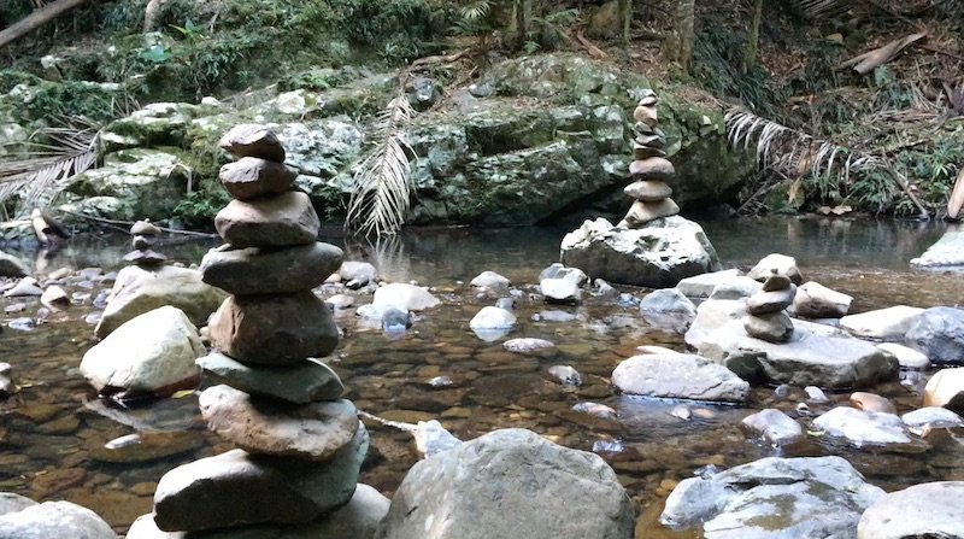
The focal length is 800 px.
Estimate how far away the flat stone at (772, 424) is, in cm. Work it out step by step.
Endpoints: (740, 422), (805, 435)
Real size ~ 28.4 cm
Size in pixels = sqrt((805 - 740)**2 + (435 - 422)**2) = 66 px
Depth = focal length * real size / size in pixels = 800 * 28.4 / 66 = 344.2 cm
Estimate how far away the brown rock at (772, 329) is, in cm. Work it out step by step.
Endpoints: (744, 329), (793, 324)
Real size ~ 26.7 cm
Size in pixels = sqrt((793 - 744)**2 + (329 - 324)**2) = 49 px
Depth = focal length * real size / size in pixels = 800 * 26.7 / 49 = 435.9 cm
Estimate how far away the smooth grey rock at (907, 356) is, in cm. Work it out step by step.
Endpoints: (877, 345), (928, 366)
Real size ~ 31.2 cm
Size in pixels = sqrt((928 - 877)**2 + (366 - 345)**2) = 55 px
Depth = focal length * real size / size in pixels = 800 * 31.2 / 55 = 453.8 cm
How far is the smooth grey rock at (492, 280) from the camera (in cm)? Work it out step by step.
Endpoints: (469, 283), (511, 281)
Real size ~ 36.2 cm
Size in pixels = sqrt((511 - 469)**2 + (283 - 281)**2) = 42 px
Depth = focal length * real size / size in pixels = 800 * 36.2 / 42 = 689.5 cm
